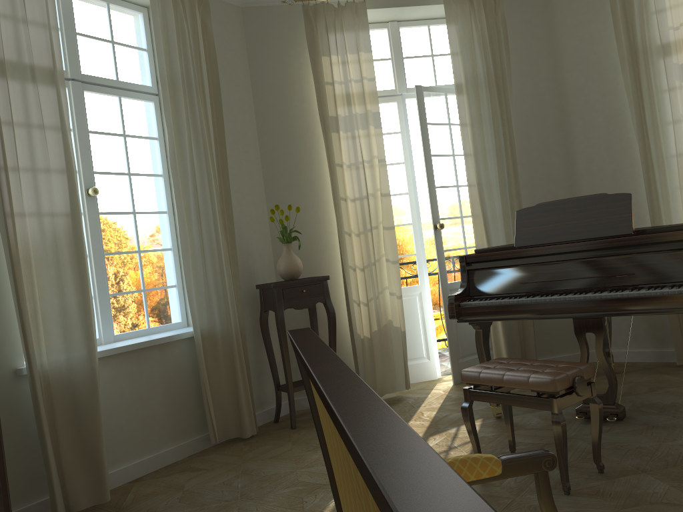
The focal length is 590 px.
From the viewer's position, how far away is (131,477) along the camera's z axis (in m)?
3.78

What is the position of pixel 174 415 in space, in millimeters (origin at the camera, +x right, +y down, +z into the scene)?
(-1160, 1109, 4107)

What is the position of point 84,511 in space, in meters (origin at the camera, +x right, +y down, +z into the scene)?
(-1.46, 1.45, 3.36)

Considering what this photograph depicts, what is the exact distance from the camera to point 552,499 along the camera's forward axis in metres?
1.45

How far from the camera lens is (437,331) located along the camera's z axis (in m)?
12.7

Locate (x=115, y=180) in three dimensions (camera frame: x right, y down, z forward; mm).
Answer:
(-1639, -550, 4294)

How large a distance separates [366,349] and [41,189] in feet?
9.02

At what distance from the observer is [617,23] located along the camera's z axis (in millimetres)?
4989

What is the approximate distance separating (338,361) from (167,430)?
3.55 meters

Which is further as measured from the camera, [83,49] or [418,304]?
[418,304]

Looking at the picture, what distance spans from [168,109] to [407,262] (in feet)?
8.41

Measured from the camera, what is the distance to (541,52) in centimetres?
546

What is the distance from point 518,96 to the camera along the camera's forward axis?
5.42 m

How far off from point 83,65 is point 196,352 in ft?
7.20

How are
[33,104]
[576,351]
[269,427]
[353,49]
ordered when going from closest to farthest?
[33,104] → [269,427] → [353,49] → [576,351]

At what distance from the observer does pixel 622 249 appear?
349 cm

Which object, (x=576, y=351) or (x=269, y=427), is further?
(x=576, y=351)

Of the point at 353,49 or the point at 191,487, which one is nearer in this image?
the point at 191,487

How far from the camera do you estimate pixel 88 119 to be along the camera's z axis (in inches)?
164

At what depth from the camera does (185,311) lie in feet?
15.3

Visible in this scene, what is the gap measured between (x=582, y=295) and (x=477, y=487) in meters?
1.28

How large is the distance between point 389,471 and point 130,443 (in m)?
3.84

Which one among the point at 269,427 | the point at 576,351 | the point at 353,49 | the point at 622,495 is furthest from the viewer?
the point at 576,351
